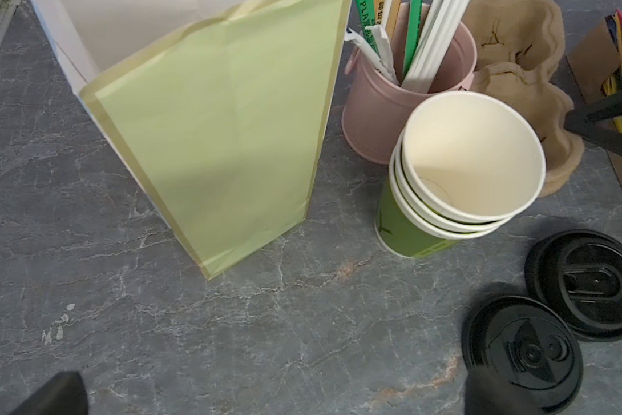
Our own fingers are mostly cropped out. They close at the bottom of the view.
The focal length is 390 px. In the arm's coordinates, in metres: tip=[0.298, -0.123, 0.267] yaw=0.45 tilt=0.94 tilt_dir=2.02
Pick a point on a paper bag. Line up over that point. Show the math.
Paper bag: pixel (215, 135)
Where the gripper would land: (259, 392)
Error right in the picture ≈ -0.021 m
Error up in the picture ≈ 0.101 m
Picture right, in the arm's axes = (cos(yaw), sin(yaw)) = (cos(0.45), sin(0.45)) = (0.900, 0.435)
Picture up, in the arm's axes = (-sin(yaw), cos(yaw)) = (-0.435, 0.900)
Move = error right · picture right + error up · picture up = -0.021 · (0.900, 0.435) + 0.101 · (-0.435, 0.900) = (-0.063, 0.082) m
Goal = tip + move = (0.298, -0.123) + (-0.063, 0.082) = (0.235, -0.041) m
Length of the move = √((-0.063)² + 0.082²) = 0.103 m
Lined up to begin with (within 0.02 m)? 0.103 ≥ 0.02, so no
